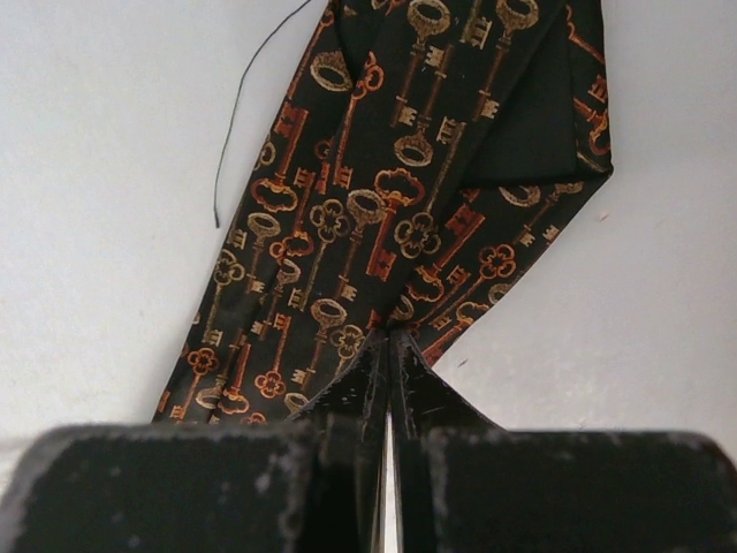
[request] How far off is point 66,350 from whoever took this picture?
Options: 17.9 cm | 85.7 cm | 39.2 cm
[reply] 17.9 cm
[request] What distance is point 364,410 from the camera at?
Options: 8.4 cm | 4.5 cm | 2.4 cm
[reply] 8.4 cm
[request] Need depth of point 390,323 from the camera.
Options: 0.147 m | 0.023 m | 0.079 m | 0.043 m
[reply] 0.147 m
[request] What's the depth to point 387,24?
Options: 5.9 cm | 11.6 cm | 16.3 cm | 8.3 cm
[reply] 11.6 cm
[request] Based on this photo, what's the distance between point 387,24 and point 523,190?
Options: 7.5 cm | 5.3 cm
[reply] 5.3 cm
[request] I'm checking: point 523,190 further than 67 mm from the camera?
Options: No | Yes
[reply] Yes
